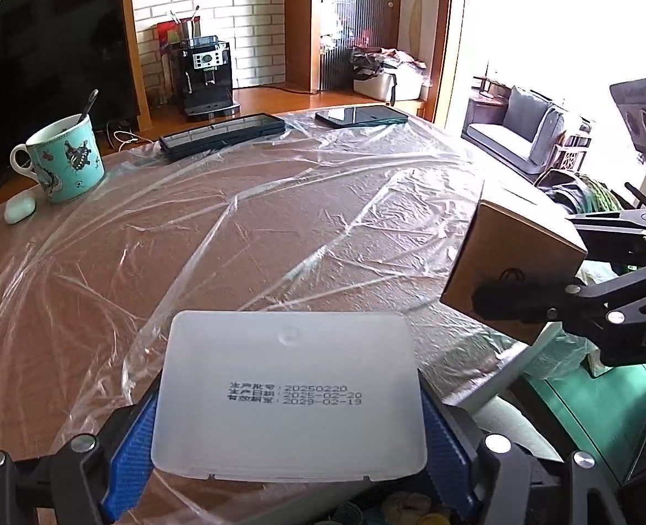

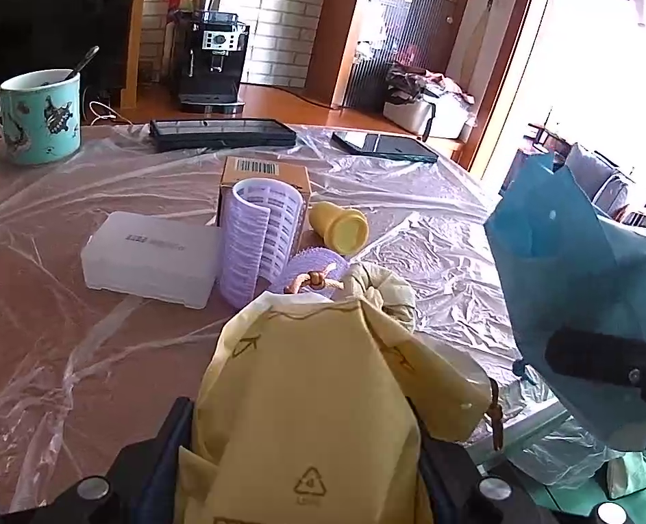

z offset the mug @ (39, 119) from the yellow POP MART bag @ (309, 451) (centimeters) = 24
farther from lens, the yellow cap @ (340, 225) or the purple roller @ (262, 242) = yellow cap
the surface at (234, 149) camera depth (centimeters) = 43
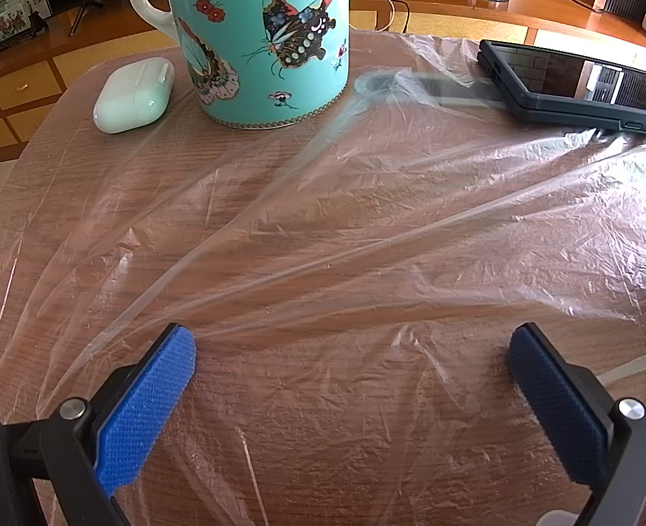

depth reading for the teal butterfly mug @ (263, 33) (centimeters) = 13
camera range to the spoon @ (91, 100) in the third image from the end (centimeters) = 27
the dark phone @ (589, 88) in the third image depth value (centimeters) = 16
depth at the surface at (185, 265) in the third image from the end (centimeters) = 24
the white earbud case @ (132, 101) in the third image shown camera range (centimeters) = 17
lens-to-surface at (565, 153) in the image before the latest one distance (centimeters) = 261
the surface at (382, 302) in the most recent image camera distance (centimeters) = 12
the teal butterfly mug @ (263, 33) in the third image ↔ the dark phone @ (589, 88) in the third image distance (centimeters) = 18
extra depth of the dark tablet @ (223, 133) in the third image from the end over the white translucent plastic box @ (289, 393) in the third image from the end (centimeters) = 29
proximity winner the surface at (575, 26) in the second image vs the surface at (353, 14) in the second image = surface at (353, 14) in the second image
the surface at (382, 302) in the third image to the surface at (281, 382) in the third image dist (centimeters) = 4
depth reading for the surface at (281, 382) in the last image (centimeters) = 11
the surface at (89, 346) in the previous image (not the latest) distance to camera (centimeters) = 20
